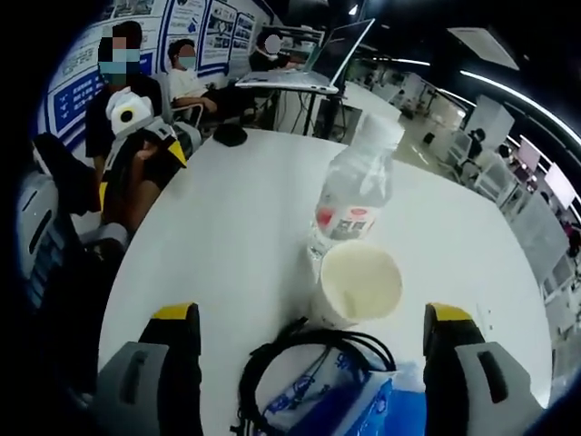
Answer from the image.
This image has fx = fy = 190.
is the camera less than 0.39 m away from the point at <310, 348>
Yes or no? yes
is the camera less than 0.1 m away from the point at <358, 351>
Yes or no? no
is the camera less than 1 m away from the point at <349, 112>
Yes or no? no
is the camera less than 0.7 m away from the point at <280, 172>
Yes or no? yes
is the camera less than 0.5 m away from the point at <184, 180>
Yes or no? yes
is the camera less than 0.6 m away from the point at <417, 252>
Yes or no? yes
